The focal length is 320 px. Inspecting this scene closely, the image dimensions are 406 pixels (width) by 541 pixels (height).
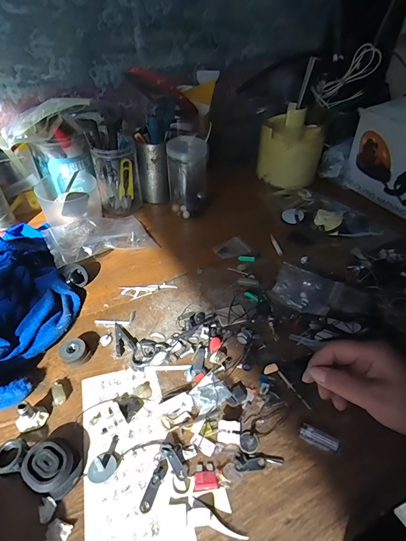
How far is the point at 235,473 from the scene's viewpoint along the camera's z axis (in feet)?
0.905

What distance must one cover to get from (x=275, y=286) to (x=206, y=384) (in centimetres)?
17.1

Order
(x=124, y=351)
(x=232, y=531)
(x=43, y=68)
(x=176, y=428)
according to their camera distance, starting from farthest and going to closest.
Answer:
1. (x=43, y=68)
2. (x=124, y=351)
3. (x=176, y=428)
4. (x=232, y=531)

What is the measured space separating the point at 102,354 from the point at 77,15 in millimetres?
545

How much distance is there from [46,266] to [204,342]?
0.237 metres

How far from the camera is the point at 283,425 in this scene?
308 millimetres

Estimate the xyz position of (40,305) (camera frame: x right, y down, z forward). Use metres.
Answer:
(-0.198, 0.042, 0.393)

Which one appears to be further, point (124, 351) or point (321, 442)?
point (124, 351)

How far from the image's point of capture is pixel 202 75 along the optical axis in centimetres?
57.8

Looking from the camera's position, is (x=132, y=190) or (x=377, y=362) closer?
(x=377, y=362)

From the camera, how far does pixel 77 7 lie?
1.704ft

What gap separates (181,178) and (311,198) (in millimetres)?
235

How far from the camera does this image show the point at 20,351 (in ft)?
1.145

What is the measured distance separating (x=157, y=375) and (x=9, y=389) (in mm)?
145

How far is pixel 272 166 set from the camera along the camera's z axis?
2.043 ft

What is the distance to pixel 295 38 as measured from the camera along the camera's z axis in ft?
2.389

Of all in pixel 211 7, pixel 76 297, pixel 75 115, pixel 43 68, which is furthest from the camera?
pixel 211 7

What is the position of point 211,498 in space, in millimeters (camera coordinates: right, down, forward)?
(7, 187, 263)

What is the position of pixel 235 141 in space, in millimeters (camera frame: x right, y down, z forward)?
(75, -292, 728)

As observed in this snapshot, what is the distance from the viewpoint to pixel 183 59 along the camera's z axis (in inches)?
25.55

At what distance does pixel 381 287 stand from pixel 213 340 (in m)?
0.242

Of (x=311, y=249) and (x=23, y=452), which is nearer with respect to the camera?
(x=23, y=452)

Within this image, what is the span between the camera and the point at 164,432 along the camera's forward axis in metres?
0.305
